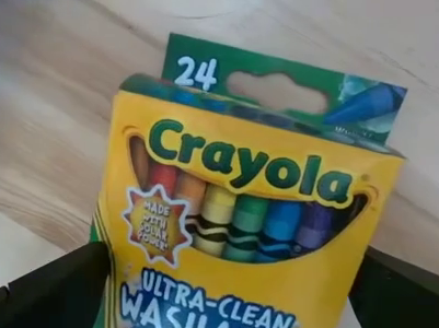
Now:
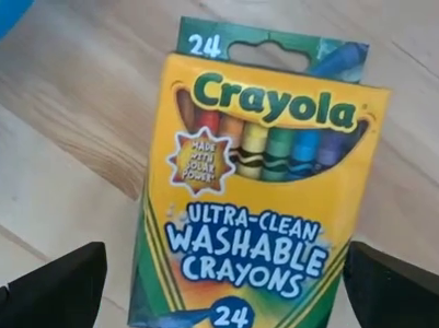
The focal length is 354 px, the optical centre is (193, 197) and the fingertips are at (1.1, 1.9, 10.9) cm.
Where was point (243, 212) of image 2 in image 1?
[199, 294]
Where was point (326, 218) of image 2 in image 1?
[303, 310]
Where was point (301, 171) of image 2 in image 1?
[275, 251]
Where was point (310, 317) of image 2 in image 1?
out of view
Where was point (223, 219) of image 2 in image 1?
[175, 297]
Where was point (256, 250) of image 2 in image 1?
out of view
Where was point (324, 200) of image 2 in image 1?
[302, 290]
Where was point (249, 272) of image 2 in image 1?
out of view
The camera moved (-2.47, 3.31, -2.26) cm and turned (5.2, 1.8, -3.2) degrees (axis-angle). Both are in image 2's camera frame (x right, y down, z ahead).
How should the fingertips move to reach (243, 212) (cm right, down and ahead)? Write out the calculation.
In image 1: (199, 294)
Lens distortion: small
Corrected for the turn = (199, 294) rotated by (-5.2, -1.8, 3.2) degrees = (181, 329)
Disparity in y = 329 - 212 = 117 px
Pixels from centre = 329 - 197 = 132 px
Depth = (focal length * move down - pixels from centre * move ahead) / disparity = (354 * 3.31 - 132 * (-2.26)) / 117 = (1171.74 - (-298.32)) / 117 = 1470.06 / 117 = 12.6 cm
Right of the camera = (x - centre x) * depth / focal length = (243 - 193) * 12.6 / 354 = 1.8 cm
Down from the camera = (y - centre y) * depth / focal length = (212 - 197) * 12.6 / 354 = 0.5 cm
From the fingertips = (right, down, depth) - fingertips = (1.8, 0.5, 12.6) - (1.1, 1.9, 10.9) = (0.7, -1.4, 1.7) cm
Would the fingertips close on that exact spot? no
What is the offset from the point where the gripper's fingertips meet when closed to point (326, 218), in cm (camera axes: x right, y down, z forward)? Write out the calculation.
In image 1: (303, 310)
Lens distortion: small
Corrected for the turn = (303, 310) rotated by (-5.2, -1.8, 3.2) degrees = (287, 351)
Disparity in y = 351 - 218 = 133 px
Pixels from centre = 351 - 197 = 154 px
Depth = (focal length * move down - pixels from centre * move ahead) / disparity = (354 * 3.31 - 154 * (-2.26)) / 133 = (1171.74 - (-348.04)) / 133 = 1519.78 / 133 = 11.4 cm
Right of the camera = (x - centre x) * depth / focal length = (326 - 193) * 11.4 / 354 = 4.3 cm
Down from the camera = (y - centre y) * depth / focal length = (218 - 197) * 11.4 / 354 = 0.7 cm
From the fingertips = (right, down, depth) - fingertips = (4.3, 0.7, 11.4) - (1.1, 1.9, 10.9) = (3.2, -1.2, 0.5) cm
Would the fingertips close on that exact spot? maybe
